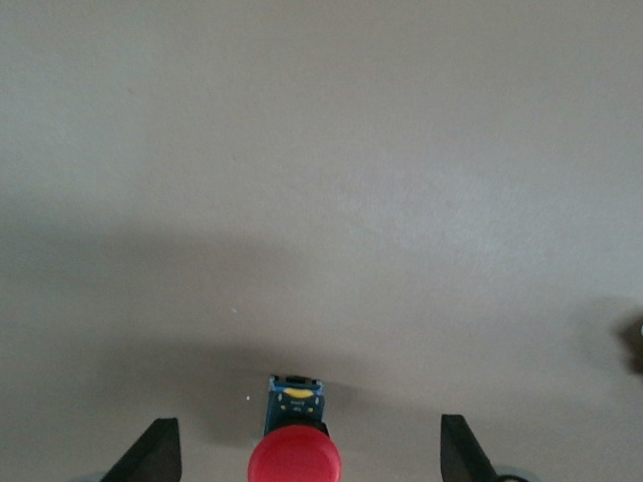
From the fingertips, the distance to the red button at column 295, row 470 comes to 1.0 inches.
